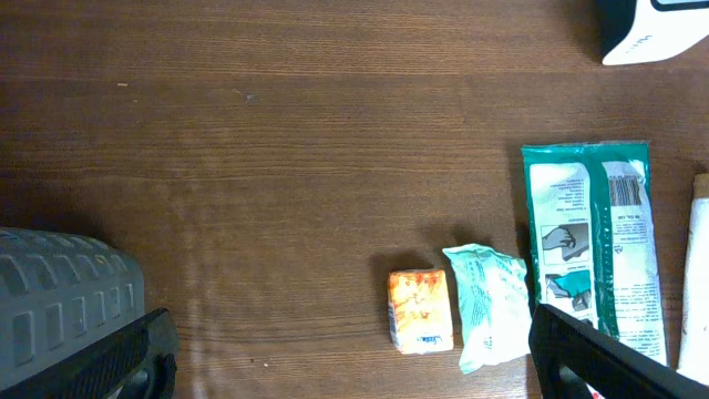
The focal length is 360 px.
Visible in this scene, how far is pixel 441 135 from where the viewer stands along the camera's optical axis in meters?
0.38

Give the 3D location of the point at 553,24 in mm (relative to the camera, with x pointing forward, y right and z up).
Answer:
(391, 217, 192)

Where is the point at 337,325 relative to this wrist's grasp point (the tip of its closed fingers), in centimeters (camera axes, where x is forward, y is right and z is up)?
(26.0, -1.7, -9.0)

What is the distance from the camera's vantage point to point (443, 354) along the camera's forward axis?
1.178 feet

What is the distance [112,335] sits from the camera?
0.246 feet

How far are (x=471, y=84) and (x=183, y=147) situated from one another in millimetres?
305

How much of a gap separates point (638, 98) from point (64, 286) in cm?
54.6

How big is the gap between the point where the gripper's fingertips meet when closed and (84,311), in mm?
230

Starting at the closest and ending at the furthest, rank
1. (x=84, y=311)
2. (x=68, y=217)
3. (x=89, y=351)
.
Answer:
(x=89, y=351), (x=84, y=311), (x=68, y=217)

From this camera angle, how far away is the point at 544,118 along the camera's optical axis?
0.38 metres

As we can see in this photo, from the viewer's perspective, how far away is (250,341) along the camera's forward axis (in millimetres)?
349

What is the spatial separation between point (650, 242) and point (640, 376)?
39.2 centimetres

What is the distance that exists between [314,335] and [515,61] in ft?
1.17

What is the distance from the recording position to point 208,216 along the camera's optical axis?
14.00 inches

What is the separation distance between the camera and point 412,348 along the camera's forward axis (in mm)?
336

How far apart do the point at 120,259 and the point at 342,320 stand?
21.0 cm

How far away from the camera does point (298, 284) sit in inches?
14.00

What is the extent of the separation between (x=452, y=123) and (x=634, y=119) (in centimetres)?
20.4

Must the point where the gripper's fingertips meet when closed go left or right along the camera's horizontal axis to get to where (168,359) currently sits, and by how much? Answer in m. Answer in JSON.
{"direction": "left", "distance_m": 0.048}

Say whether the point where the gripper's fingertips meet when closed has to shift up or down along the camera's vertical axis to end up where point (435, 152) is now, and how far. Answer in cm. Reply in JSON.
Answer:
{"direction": "up", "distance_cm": 8.3}

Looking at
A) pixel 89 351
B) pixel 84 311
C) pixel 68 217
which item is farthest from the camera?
pixel 68 217

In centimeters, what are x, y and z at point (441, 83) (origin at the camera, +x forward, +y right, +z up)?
(37.9, 9.0, 12.3)

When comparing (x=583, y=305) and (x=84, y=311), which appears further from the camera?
(x=583, y=305)

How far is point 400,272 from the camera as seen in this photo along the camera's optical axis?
0.34 metres

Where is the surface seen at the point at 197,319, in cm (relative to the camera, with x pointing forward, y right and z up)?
(34.8, -15.4, -11.6)

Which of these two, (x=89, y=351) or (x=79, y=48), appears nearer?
(x=89, y=351)
